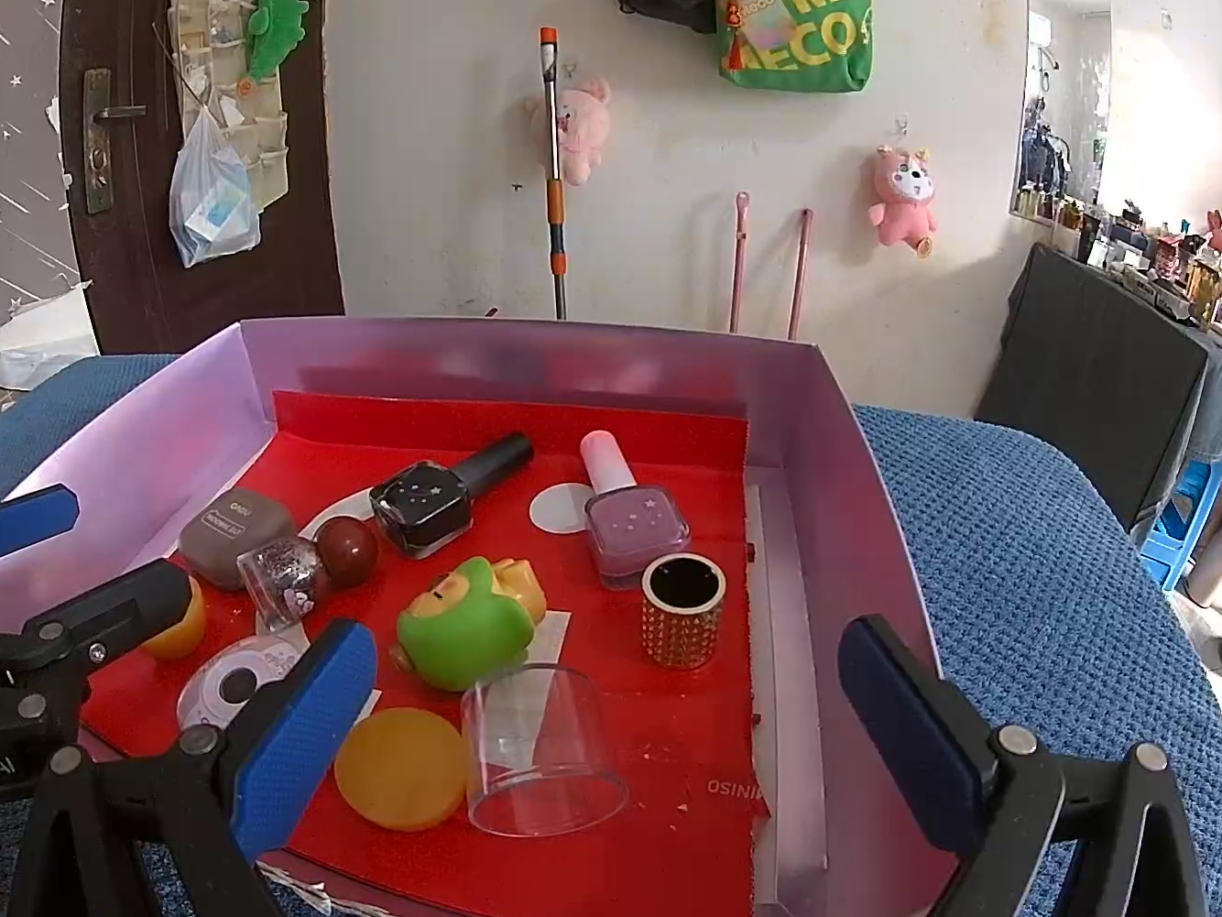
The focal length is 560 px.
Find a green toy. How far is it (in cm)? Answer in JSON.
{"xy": [270, 37], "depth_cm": 74.1}
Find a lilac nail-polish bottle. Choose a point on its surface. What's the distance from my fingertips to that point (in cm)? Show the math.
Where the fingertips would meet: pixel (609, 614), depth ≈ 12.9 cm
Lilac nail-polish bottle: pixel (637, 525), depth ≈ 20.3 cm
Forward = object depth - fingertip depth = 20.3 - 12.9 = 7.4 cm
Right of the fingertips ≈ 1.1 cm
Down from the fingertips ≈ -1.3 cm
Distance = √(forward² + right² + down²) = √(7.4² + 1.1² + (-1.3)²) = 7.6 cm
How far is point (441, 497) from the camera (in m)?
0.218
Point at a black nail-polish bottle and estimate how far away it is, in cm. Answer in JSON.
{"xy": [422, 508], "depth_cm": 21.3}
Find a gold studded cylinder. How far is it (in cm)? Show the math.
Pixel: (682, 583)
Edge pixels: (682, 669), (684, 552)
Size in pixels = √((684 - 682)² + (669 - 552)²) = 117 px
Actual size ≈ 3.8 cm
Distance from the camera = focal length × actual size / size in pixels = 560 × 3.8 / 117 = 18.2 cm
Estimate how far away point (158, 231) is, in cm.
72.4
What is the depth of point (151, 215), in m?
0.696
